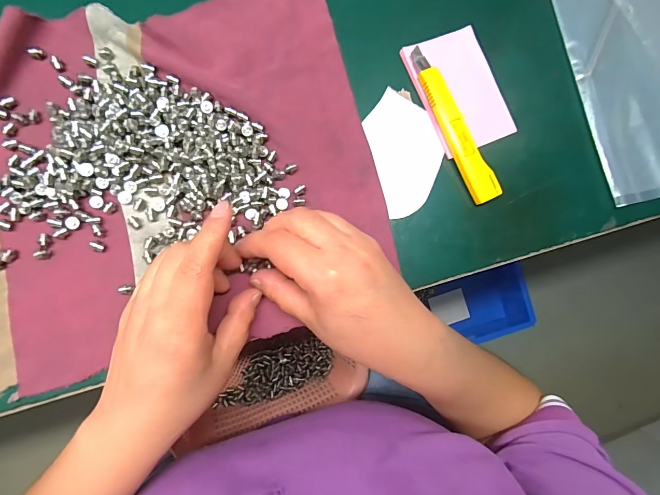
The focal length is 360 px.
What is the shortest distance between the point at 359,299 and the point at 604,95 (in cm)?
29.1

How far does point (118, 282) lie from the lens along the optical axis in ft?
0.807

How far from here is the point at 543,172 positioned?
0.298 m

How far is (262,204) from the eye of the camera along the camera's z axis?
0.261 meters

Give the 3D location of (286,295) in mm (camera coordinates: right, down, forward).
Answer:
(-29, 32, 239)

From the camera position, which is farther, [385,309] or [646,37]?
[646,37]

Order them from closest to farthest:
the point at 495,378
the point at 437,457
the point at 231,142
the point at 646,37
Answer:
1. the point at 437,457
2. the point at 231,142
3. the point at 495,378
4. the point at 646,37

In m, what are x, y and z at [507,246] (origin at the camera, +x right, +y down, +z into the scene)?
(0.142, 0.000, 0.289)

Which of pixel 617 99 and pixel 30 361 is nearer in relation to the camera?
pixel 30 361

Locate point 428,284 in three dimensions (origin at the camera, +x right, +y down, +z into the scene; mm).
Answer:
(76, 28, 277)

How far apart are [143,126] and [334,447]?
254 millimetres

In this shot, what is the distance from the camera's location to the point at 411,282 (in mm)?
274

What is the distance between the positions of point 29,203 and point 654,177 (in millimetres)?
485

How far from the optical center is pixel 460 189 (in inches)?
11.29

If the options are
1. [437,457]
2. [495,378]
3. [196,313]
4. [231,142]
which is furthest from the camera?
[495,378]

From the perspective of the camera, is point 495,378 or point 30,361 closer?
point 30,361

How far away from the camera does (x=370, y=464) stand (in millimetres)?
225

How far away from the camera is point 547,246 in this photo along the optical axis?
29.6cm

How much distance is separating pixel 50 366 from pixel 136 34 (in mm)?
236

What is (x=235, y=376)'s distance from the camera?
1.438 feet

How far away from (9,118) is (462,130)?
0.321 metres

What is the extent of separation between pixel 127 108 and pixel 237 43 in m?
0.094

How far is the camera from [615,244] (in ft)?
3.879
